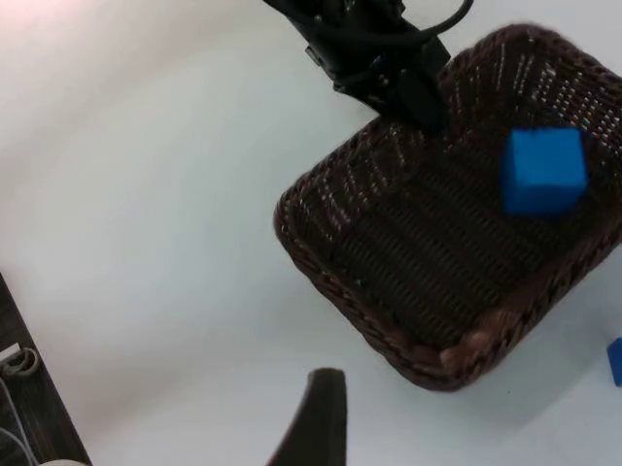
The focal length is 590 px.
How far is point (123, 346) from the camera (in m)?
0.49
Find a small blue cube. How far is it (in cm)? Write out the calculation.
Pixel: (542, 167)
Edge pixels: (544, 129), (544, 216)
Size in the image = 216 - 129 = 87 px
Real size: about 7.0 cm
Depth = focal length * real size / size in the image = 590 * 7.0 / 87 = 47.5 cm
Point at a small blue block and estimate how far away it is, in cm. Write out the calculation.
Pixel: (614, 349)
Edge pixels: (614, 341), (614, 382)
Size in the image = 382 - 341 = 41 px
Real size: about 3.2 cm
Depth = focal length * real size / size in the image = 590 * 3.2 / 41 = 46.0 cm
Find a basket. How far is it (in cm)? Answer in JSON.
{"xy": [396, 227], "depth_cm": 50.4}
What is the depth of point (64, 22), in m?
0.65
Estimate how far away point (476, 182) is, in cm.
51.7
